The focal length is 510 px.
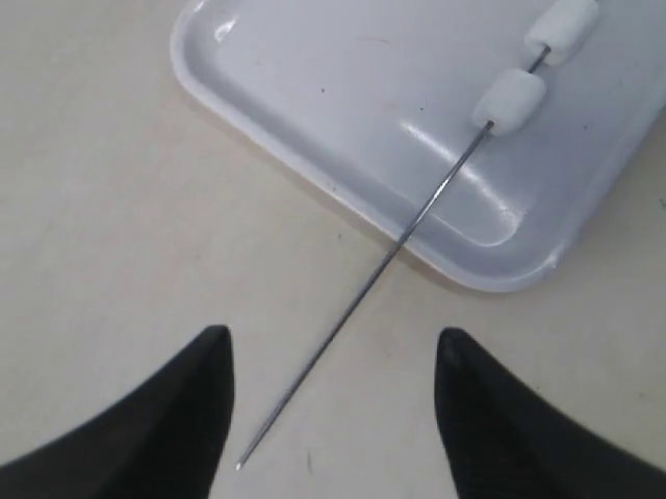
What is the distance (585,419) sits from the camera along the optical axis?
194 mm

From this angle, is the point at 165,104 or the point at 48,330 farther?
the point at 165,104

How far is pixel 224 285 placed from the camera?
21.5 centimetres

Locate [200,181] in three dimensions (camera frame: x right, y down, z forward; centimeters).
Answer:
(-5.8, -2.0, 22.6)

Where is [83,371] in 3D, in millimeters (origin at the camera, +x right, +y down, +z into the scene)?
(-101, 59, 211)

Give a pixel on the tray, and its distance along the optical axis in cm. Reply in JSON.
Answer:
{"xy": [311, 105], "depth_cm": 22.9}

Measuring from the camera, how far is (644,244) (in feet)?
0.676

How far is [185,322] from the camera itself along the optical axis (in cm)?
21.3

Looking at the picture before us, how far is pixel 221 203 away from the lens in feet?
0.732

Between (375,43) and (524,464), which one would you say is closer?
(524,464)

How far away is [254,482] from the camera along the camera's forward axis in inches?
7.75

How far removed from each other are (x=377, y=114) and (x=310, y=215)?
54 mm

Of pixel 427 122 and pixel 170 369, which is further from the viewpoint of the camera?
pixel 427 122

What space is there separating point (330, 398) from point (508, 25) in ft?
0.590

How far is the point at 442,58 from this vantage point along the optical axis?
0.231 meters

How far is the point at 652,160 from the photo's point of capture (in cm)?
21.4

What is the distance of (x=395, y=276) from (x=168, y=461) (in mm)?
143

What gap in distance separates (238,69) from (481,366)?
184mm
